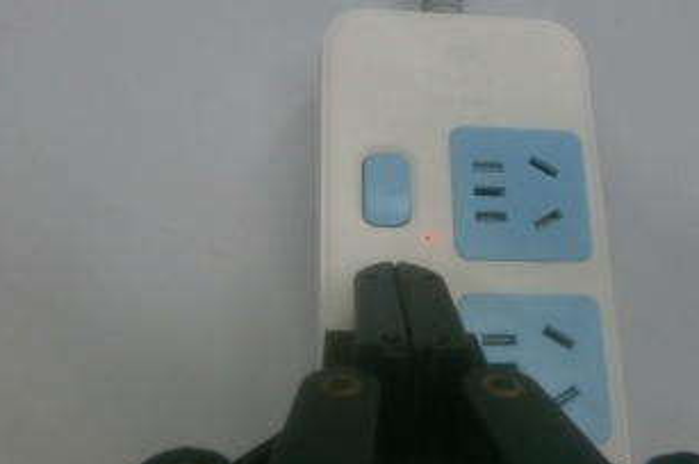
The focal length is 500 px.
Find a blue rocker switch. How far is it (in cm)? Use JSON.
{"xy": [385, 187], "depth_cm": 12.0}
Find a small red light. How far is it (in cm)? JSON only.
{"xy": [429, 239], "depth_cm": 11.7}
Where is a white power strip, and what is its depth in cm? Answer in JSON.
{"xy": [438, 137], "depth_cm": 12.3}
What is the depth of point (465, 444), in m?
0.071
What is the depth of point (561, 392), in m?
0.112
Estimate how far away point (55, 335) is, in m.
0.133
